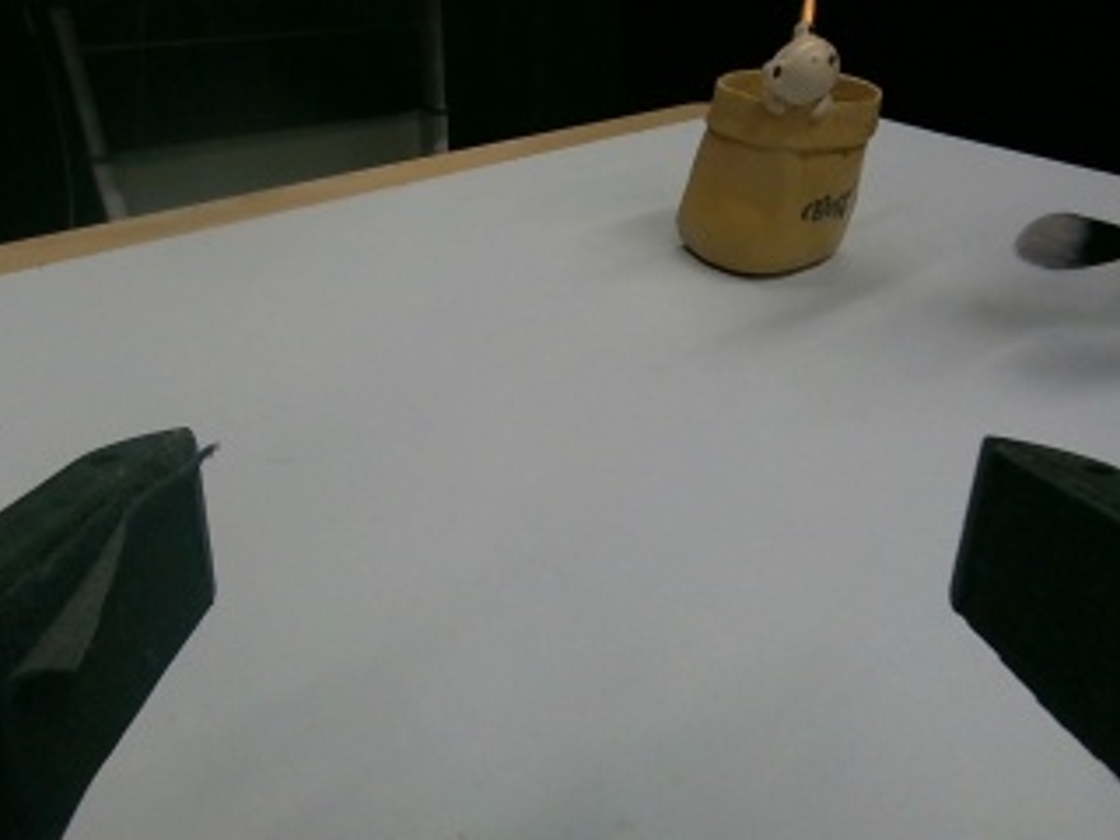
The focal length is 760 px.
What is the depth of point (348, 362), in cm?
29.3
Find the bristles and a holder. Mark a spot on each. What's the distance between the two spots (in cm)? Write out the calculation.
Bristles: pixel (1072, 243), depth ≈ 28.0 cm
Holder: pixel (775, 187), depth ≈ 33.0 cm
Difference in the image plane ≈ 10.0 cm
Depth difference = 33.0 - 28.0 = 5.0 cm
Distance = sqrt(difference in the image plane^2 + depth difference^2) = sqrt(10.0^2 + 5.0^2) = 11.2 cm
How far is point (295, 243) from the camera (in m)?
0.387
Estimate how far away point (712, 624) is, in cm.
19.2
